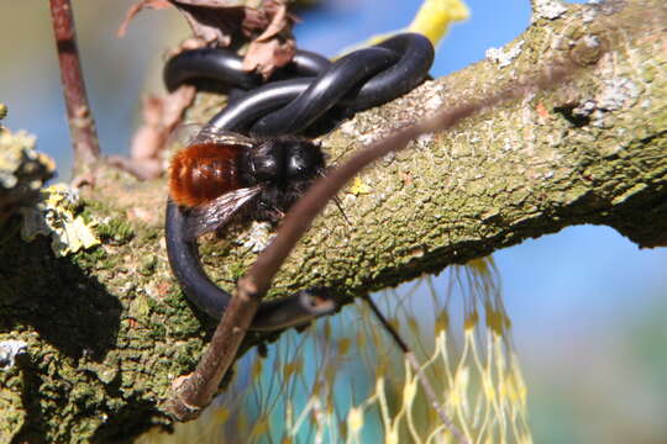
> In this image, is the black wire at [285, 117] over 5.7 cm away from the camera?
yes
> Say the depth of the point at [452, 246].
about 8 cm
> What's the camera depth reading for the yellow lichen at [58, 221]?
about 8 cm
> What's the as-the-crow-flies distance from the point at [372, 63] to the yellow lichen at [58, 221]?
about 3 cm
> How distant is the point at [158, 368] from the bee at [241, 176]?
about 2 cm
